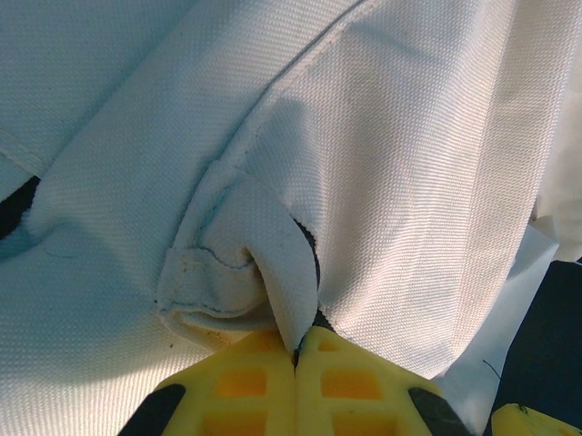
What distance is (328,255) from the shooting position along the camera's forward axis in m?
0.10

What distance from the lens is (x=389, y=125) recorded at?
98 millimetres

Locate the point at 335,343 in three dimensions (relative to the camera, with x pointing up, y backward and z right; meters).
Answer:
(-0.028, -0.079, 0.010)

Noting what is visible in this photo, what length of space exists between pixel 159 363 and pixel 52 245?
37 mm

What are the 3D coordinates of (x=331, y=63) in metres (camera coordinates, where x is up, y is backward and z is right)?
(0.040, -0.092, 0.011)

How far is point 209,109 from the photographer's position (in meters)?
0.08

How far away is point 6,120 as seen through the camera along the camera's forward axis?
2.89 inches

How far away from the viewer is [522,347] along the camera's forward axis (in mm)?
633

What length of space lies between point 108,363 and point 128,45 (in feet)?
0.24

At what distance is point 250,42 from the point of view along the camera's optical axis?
0.268ft

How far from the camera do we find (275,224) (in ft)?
0.27

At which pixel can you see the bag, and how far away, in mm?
(408,137), 100 mm

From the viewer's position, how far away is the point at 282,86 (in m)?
0.09

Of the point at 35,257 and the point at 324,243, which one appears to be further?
the point at 324,243

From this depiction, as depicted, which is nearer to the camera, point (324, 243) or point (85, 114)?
point (85, 114)
